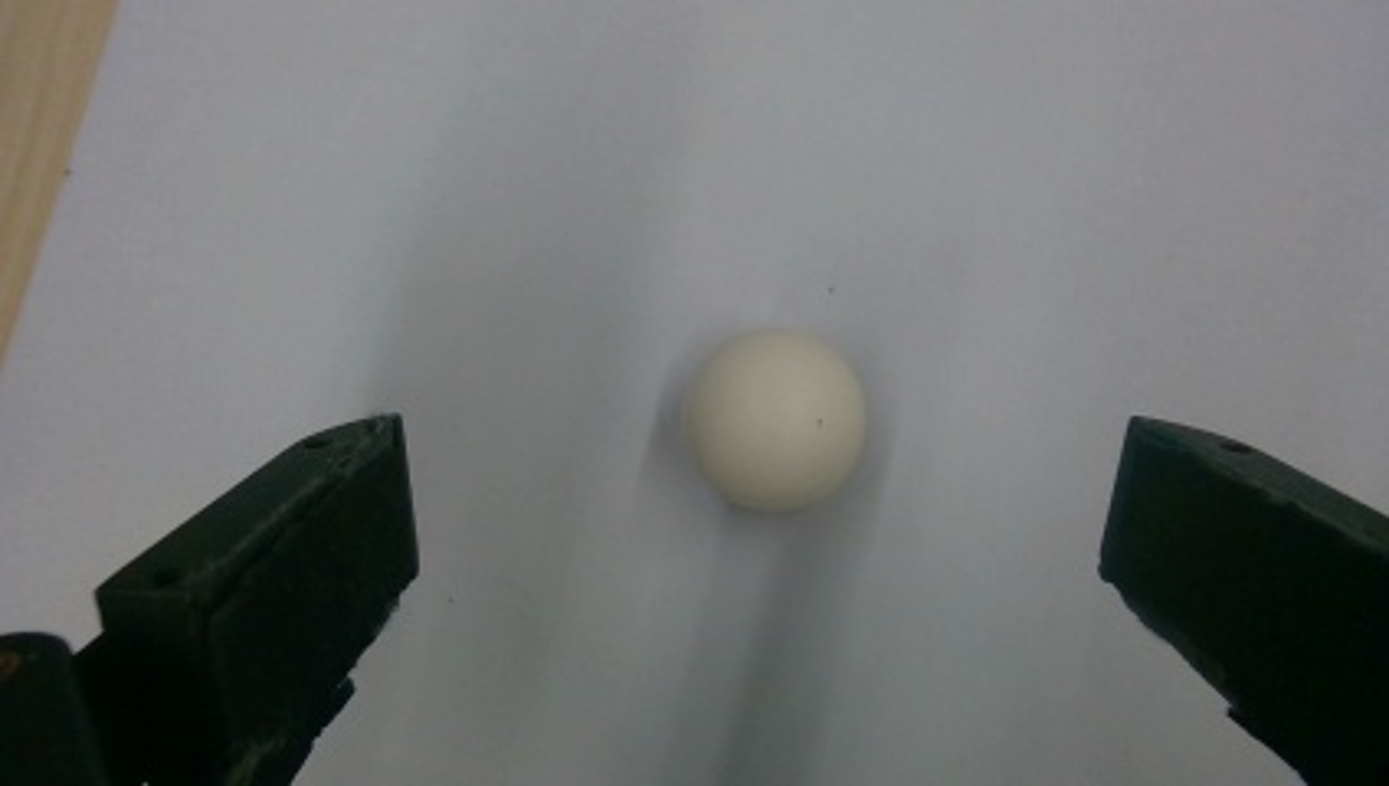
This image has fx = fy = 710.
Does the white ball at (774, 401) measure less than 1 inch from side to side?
nope

